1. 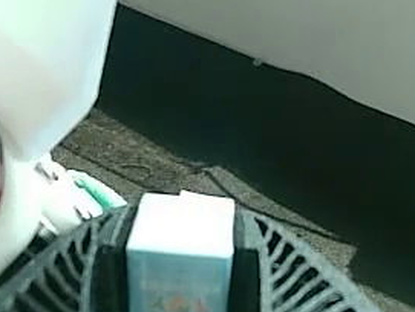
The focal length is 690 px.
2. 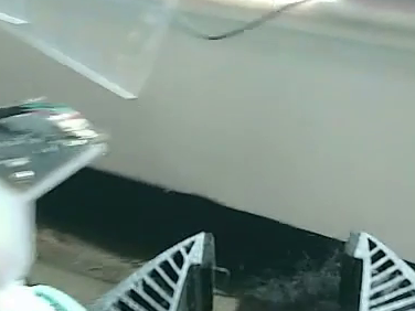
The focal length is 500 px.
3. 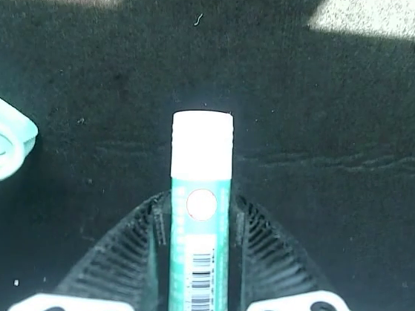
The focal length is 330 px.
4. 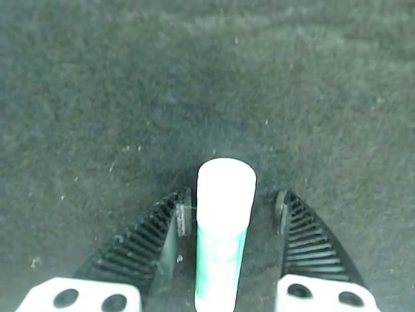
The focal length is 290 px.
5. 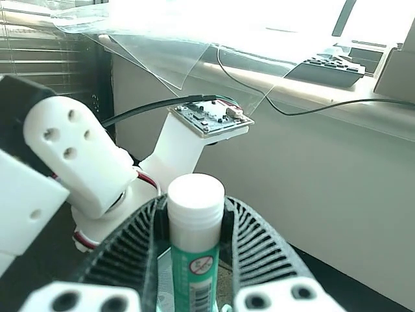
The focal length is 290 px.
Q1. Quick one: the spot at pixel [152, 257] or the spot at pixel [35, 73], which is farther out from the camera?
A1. the spot at pixel [35, 73]

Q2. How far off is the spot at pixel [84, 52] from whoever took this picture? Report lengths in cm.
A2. 65.6 centimetres

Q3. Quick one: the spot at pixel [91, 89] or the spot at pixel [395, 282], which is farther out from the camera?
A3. the spot at pixel [91, 89]

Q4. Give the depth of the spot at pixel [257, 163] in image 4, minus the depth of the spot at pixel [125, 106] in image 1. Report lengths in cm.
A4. -36.2 centimetres

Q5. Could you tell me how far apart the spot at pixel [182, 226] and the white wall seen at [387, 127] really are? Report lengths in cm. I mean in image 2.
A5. 24.8 centimetres

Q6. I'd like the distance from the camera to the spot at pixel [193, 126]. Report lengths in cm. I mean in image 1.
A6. 46.5 centimetres

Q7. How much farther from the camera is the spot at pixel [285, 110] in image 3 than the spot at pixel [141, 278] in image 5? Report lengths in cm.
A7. 17.1 centimetres

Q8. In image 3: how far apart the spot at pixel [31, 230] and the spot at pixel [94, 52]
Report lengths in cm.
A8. 15.4 centimetres

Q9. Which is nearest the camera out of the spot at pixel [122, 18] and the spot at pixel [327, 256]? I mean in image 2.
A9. the spot at pixel [122, 18]

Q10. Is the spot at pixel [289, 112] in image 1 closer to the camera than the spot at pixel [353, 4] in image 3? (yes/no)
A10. no

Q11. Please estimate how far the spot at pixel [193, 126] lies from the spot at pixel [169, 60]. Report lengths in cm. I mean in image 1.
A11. 6.9 centimetres

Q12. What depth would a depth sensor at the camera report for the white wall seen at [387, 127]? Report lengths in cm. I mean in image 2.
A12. 39.3 centimetres

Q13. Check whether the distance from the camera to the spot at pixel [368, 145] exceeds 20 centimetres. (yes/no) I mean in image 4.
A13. no

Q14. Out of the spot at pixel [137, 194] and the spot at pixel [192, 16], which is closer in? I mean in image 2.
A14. the spot at pixel [192, 16]

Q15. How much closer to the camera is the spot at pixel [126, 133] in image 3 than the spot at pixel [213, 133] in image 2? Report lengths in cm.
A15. 22.2 centimetres

